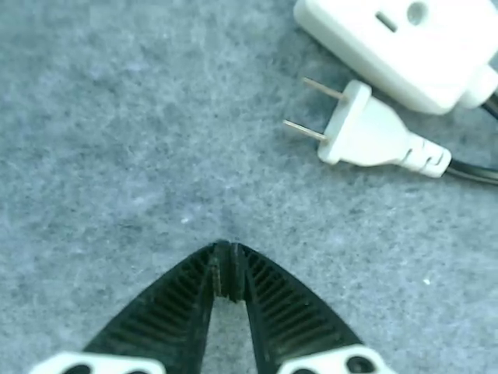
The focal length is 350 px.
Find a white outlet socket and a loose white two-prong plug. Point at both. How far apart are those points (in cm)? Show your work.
White outlet socket: at (405, 42), depth ≈ 8.6 cm
Loose white two-prong plug: at (365, 135), depth ≈ 10.0 cm
Offset in the image plane ≈ 2.1 cm
Depth offset = 10.0 - 8.6 = 1.4 cm
Distance = √(offset in the image plane² + depth offset²) = √(2.1² + 1.4²) = 2.5 cm
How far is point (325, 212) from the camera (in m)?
0.12
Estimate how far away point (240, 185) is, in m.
0.12
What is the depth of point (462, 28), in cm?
8.7
